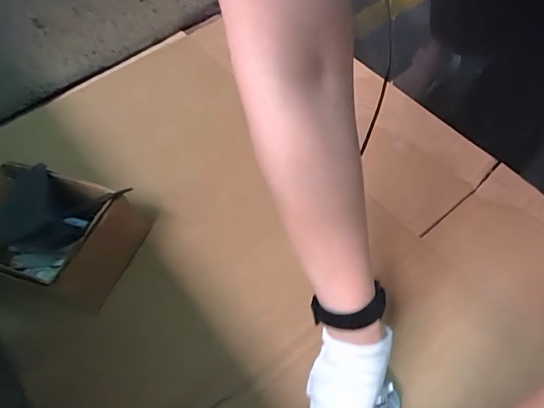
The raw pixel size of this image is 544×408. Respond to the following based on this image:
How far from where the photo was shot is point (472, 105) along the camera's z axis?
707mm

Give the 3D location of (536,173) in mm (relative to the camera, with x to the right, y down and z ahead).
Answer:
(516, -63, 749)

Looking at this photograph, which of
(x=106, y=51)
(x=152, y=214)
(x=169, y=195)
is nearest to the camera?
(x=152, y=214)

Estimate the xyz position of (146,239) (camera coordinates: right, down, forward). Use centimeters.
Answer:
(-18.5, 5.8, 67.4)

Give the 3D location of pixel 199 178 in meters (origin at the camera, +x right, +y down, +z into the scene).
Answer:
(-0.126, -0.042, 0.808)

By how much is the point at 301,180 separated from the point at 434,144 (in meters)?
0.47

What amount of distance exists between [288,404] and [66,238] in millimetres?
379

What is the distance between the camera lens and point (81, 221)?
0.66 meters

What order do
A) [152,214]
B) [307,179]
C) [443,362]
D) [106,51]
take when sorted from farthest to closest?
[106,51] > [152,214] > [443,362] > [307,179]

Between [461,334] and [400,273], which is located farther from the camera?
[400,273]

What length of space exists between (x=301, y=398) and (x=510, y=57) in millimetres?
620

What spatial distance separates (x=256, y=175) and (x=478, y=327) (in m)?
0.50

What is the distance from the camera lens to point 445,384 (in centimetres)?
45.4

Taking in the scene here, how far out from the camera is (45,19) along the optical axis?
82.6 centimetres

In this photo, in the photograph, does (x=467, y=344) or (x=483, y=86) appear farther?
(x=483, y=86)

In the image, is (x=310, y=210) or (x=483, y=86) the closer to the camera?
(x=310, y=210)

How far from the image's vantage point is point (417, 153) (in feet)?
2.22

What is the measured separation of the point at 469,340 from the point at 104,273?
0.49 metres

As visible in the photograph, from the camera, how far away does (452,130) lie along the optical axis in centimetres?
64.4

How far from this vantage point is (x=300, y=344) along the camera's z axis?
0.52 meters

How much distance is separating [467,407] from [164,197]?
57.0 centimetres

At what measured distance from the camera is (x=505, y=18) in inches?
25.56

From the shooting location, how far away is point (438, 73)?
3.366 ft
